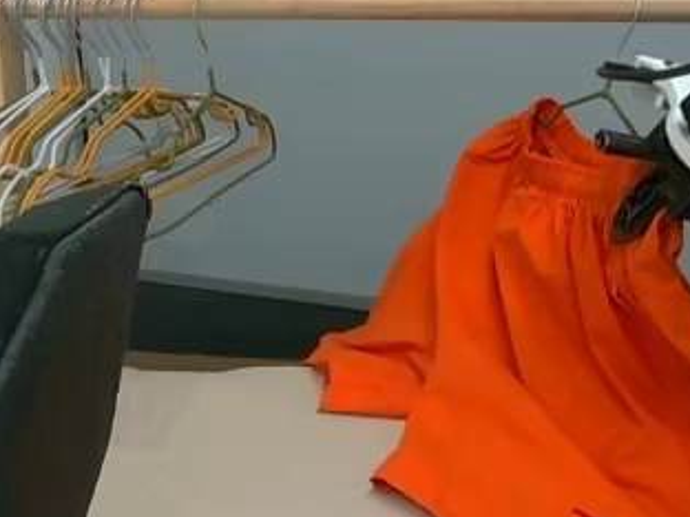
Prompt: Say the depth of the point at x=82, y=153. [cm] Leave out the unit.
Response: 68.3

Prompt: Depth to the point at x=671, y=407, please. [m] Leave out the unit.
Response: 0.604

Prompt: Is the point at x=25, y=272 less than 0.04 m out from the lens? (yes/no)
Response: No.

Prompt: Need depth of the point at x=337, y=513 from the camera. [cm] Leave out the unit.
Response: 56.4

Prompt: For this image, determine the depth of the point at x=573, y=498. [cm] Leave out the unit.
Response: 54.7

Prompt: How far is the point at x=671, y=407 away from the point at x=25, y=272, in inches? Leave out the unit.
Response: 23.4

